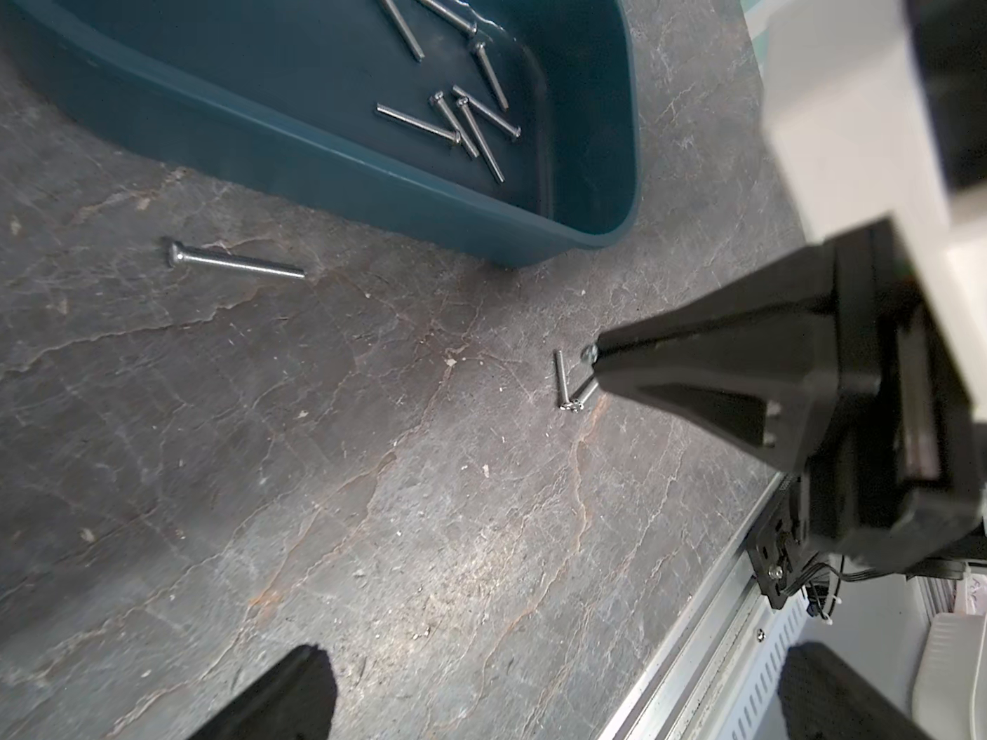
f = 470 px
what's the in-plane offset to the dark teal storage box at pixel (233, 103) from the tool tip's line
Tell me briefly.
Roughly 3.3 in to the left and 3.9 in up.

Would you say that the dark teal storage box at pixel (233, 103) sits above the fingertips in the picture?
Yes.

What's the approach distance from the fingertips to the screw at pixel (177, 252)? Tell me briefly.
4.1 in from the fingertips.

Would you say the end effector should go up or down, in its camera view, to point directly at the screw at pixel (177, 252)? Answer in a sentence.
Move up in the image.

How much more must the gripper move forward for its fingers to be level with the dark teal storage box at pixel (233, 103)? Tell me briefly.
About 3.3 in along the axis.

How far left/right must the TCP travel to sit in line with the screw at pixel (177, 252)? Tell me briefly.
Close to 5.0 in to the left.

